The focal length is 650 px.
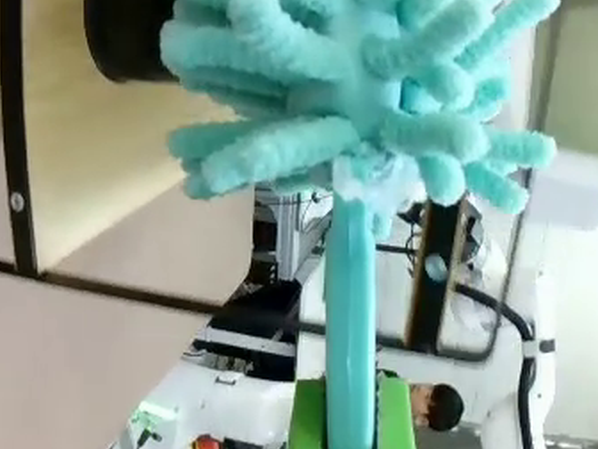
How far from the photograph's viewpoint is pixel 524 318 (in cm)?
105.5

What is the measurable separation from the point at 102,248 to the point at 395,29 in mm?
576

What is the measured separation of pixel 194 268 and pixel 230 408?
0.27 metres

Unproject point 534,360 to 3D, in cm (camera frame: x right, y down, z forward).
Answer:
(40.2, 23.1, 103.5)

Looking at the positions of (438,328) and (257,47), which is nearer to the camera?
(257,47)

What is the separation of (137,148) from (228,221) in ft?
2.18

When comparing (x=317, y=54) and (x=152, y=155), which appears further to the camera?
(x=152, y=155)

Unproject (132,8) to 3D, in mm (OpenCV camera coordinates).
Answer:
(-76, -99, 279)

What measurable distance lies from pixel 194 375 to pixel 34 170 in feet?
2.75

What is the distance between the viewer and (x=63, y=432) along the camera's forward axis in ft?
2.00

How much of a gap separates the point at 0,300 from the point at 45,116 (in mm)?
284

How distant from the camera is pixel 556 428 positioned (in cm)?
385.7

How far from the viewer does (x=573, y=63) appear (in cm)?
24.0

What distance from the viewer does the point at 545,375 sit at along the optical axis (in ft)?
3.50

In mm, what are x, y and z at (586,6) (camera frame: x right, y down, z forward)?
(120, -92, 242)

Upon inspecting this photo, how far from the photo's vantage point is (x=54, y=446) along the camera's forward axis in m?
0.59

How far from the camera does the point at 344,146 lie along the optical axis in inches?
4.54

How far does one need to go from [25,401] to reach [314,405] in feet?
1.64

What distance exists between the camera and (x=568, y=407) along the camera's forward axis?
3780 mm

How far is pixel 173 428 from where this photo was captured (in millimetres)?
1044

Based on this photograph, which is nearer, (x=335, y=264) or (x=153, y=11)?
(x=335, y=264)

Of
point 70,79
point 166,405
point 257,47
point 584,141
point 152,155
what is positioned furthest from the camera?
point 166,405

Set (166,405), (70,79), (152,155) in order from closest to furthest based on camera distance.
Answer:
(70,79)
(152,155)
(166,405)
